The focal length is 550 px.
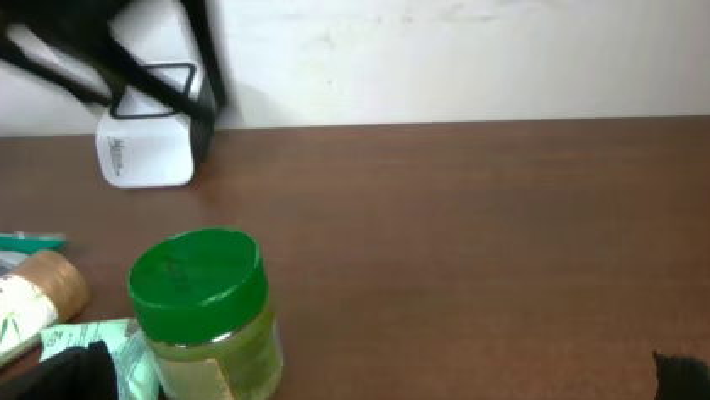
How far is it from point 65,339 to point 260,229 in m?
0.18

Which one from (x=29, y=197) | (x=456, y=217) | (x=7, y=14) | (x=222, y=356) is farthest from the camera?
(x=29, y=197)

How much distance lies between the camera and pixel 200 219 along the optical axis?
48.6 centimetres

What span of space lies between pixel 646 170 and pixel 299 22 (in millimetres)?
381

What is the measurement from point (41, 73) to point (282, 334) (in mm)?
202

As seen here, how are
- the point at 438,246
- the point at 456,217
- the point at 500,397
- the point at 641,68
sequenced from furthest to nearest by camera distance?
the point at 641,68 > the point at 456,217 > the point at 438,246 > the point at 500,397

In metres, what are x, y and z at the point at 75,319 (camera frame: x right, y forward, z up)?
(-0.191, 0.385, -0.082)

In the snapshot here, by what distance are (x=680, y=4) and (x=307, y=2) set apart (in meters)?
0.39

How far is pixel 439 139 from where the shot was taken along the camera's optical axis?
1.940 feet

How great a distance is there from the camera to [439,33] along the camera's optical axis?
0.58m

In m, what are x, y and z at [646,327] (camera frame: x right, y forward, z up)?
(0.180, 0.334, -0.079)

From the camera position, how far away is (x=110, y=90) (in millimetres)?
207

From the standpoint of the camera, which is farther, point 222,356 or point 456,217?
point 456,217

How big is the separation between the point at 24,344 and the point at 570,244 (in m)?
0.37

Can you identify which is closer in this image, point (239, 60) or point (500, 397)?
point (500, 397)

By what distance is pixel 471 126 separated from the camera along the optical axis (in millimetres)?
611

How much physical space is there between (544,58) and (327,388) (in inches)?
17.25

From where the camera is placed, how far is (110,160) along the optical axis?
20.60 inches

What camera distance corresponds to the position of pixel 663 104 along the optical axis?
0.60 meters

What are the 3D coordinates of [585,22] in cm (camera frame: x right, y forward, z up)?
(24.4, 56.6, 18.8)

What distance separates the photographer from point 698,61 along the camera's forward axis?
57.6 centimetres

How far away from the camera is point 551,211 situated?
1.488 feet

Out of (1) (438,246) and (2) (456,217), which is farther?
(2) (456,217)
